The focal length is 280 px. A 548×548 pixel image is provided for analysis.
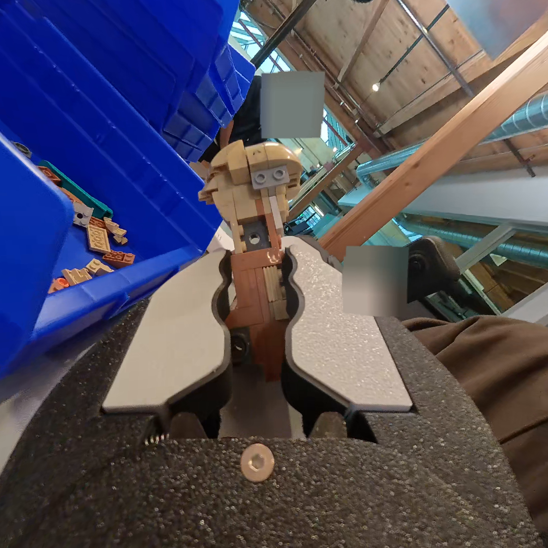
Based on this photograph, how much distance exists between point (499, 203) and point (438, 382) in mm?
3943

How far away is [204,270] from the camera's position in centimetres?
10.7

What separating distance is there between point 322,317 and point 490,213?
3844 mm

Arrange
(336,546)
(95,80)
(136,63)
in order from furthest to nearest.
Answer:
(136,63)
(95,80)
(336,546)

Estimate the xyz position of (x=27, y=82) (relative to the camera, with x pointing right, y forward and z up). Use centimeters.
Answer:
(-23.8, 25.5, 18.3)

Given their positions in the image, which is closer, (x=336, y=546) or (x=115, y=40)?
(x=336, y=546)

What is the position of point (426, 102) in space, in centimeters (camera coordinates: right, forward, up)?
(197.9, 382.1, 225.5)

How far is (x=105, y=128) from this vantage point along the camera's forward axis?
0.264 metres

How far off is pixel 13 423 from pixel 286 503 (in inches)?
5.47

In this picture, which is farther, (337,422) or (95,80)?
(95,80)

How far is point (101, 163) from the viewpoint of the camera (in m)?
0.269

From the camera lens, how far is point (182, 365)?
70 mm

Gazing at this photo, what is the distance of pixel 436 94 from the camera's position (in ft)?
11.639

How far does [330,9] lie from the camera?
4.166m

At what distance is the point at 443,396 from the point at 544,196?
3.658m

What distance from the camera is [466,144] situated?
1.613 meters

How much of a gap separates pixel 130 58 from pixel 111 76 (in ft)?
0.090

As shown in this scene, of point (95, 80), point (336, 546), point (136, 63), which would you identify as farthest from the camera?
point (136, 63)

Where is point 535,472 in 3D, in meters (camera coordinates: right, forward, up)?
(0.200, 0.231, -0.154)

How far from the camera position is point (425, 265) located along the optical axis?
232 mm

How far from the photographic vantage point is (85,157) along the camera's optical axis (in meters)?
0.268
